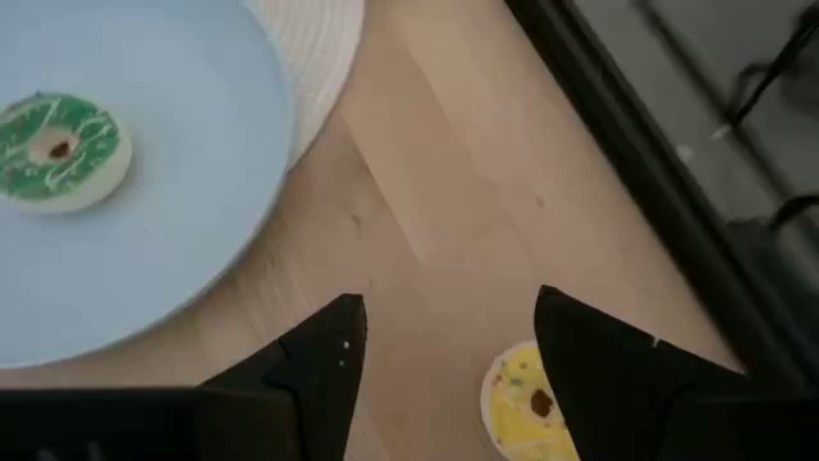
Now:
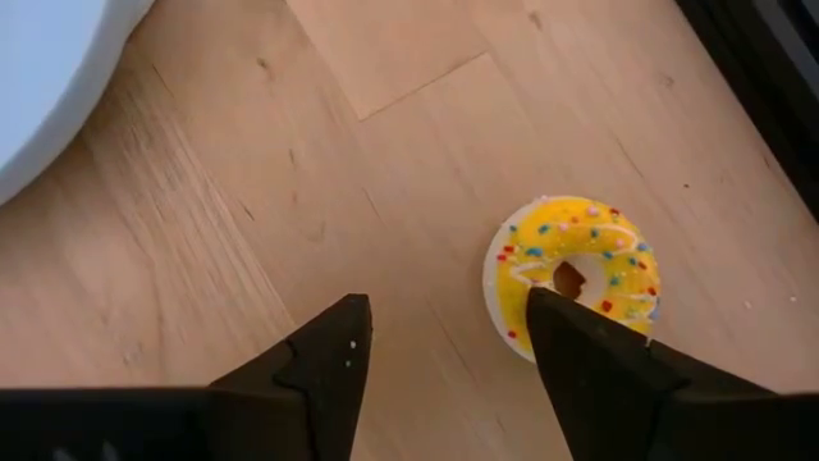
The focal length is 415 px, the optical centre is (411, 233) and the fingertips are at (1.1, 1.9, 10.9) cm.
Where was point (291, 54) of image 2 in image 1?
[375, 213]
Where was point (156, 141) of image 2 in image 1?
[279, 272]
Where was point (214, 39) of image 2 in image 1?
[323, 201]
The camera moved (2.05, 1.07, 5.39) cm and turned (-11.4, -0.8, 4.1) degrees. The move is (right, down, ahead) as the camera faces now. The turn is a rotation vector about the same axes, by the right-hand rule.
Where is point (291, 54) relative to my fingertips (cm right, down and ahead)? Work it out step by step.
In image 1: (375, 213)
Lens distortion: small
Corrected for the turn = (375, 213) rotated by (11.4, 0.8, -4.1) degrees = (375, 131)
Shift in x = 375 − 291 = 84 px
Pixels from centre = 375 − 411 = -36 px
Depth = (focal length × move right − pixels from centre × move ahead) / shift = (415 × 2.05 − (-36) × 5.39) / 84 = (850.75 − (-194.04)) / 84 = 1044.79 / 84 = 12.4 cm
Right of the camera = (x − centre x) × depth / focal length = (291 − 411) × 12.4 / 415 = -3.6 cm
Down from the camera = (y − centre y) × depth / focal length = (54 − 233) × 12.4 / 415 = -5.3 cm
Offset = (right, down, depth) − fingertips = (-3.6, -5.3, 12.4) − (1.1, 1.9, 10.9) = (-4.7, -7.2, 1.5) cm
Between the fingers? no
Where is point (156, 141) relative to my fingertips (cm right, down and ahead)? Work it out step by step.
In image 1: (279, 272)
Lens distortion: small
Corrected for the turn = (279, 272) rotated by (11.4, 0.8, -4.1) degrees = (286, 198)
Shift in x = 286 − 156 = 130 px
Pixels from centre = 286 − 411 = -125 px
Depth = (focal length × move right − pixels from centre × move ahead) / shift = (415 × 2.05 − (-125) × 5.39) / 130 = (850.75 − (-673.75)) / 130 = 1524.5 / 130 = 11.7 cm
Right of the camera = (x − centre x) × depth / focal length = (156 − 411) × 11.7 / 415 = -7.2 cm
Down from the camera = (y − centre y) × depth / focal length = (141 − 233) × 11.7 / 415 = -2.6 cm
Offset = (right, down, depth) − fingertips = (-7.2, -2.6, 11.7) − (1.1, 1.9, 10.9) = (-8.3, -4.5, 0.8) cm
Between the fingers? no
